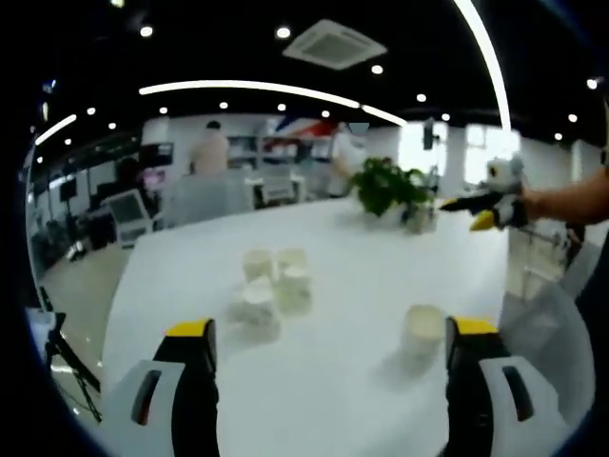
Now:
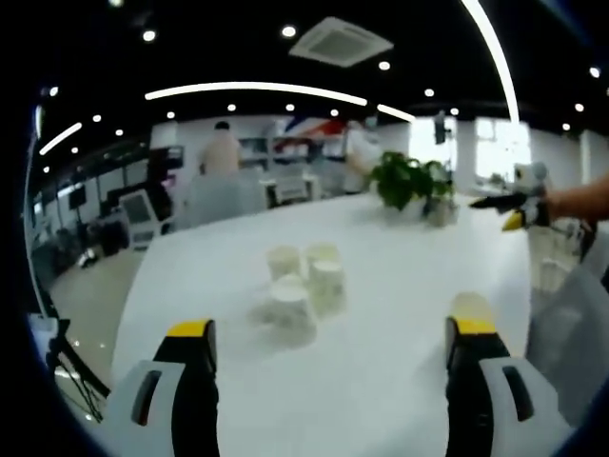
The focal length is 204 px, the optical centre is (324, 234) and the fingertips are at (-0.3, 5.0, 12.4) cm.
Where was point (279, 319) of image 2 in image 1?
[247, 319]
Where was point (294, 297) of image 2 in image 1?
[261, 300]
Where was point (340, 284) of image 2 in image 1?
[305, 289]
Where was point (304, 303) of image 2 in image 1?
[270, 305]
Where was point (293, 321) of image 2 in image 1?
[260, 321]
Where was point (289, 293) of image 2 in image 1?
[257, 296]
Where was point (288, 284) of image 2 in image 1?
[258, 286]
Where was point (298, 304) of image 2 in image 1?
[265, 306]
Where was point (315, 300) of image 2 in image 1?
[282, 302]
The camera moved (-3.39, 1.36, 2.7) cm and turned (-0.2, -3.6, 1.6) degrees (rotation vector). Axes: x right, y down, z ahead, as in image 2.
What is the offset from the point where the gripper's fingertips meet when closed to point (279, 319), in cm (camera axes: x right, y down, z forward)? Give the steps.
In image 1: (247, 319)
Lens distortion: too large to triangulate
Depth by eye ~ 26.7 cm
Right of the camera ~ -6.5 cm
Down from the camera ~ 12.1 cm
Offset = (right, down, depth) - fingertips = (-6.5, 12.1, 26.7) - (-0.3, 5.0, 12.4) = (-6.2, 7.1, 14.3) cm
Is that point where the fingertips would close? no
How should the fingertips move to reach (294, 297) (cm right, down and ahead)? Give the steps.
In image 1: (261, 300)
Lens distortion: too large to triangulate
Depth by eye ~ 26.1 cm
Right of the camera ~ -4.0 cm
Down from the camera ~ 8.5 cm
Offset = (right, down, depth) - fingertips = (-4.0, 8.5, 26.1) - (-0.3, 5.0, 12.4) = (-3.7, 3.5, 13.7) cm
Is that point where the fingertips would close? no
